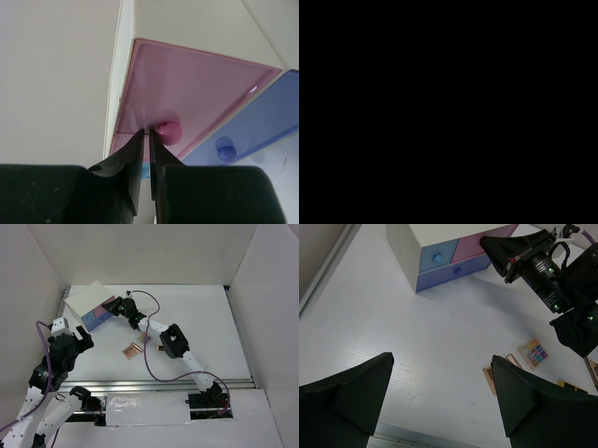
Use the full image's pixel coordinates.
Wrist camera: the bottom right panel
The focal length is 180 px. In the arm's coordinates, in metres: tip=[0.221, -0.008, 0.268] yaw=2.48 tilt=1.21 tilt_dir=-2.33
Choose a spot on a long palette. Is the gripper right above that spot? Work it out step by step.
Long palette: at (488, 377)
Where the gripper would land: (416, 381)
Gap right in the picture ≈ 0.164 m
Gap up in the picture ≈ 0.014 m
Picture right, in the arm's axes = (cos(yaw), sin(yaw)) = (cos(2.48), sin(2.48)) = (-0.789, 0.614)
Picture up, in the arm's axes = (-sin(yaw), cos(yaw)) = (-0.614, -0.789)
Move = gap right × picture right + gap up × picture up = 0.164 × (-0.789, 0.614) + 0.014 × (-0.614, -0.789) = (-0.138, 0.090) m
Target = tip + move = (0.221, -0.008) + (-0.138, 0.090) = (0.083, 0.082) m
Length of the move = √((-0.138)² + 0.090²) = 0.165 m
Lined up (within 0.02 m)? 0.165 ≥ 0.02, so no
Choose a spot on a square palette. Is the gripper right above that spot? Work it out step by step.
Square palette: at (533, 352)
Where the gripper would land: (416, 381)
Gap right in the picture ≈ 0.299 m
Gap up in the picture ≈ 0.080 m
Picture right, in the arm's axes = (cos(yaw), sin(yaw)) = (cos(2.48), sin(2.48)) = (-0.789, 0.614)
Picture up, in the arm's axes = (-sin(yaw), cos(yaw)) = (-0.614, -0.789)
Move = gap right × picture right + gap up × picture up = 0.299 × (-0.789, 0.614) + 0.080 × (-0.614, -0.789) = (-0.285, 0.120) m
Target = tip + move = (0.221, -0.008) + (-0.285, 0.120) = (-0.064, 0.112) m
Length of the move = √((-0.285)² + 0.120²) = 0.309 m
Lined up (within 0.02 m)? 0.309 ≥ 0.02, so no
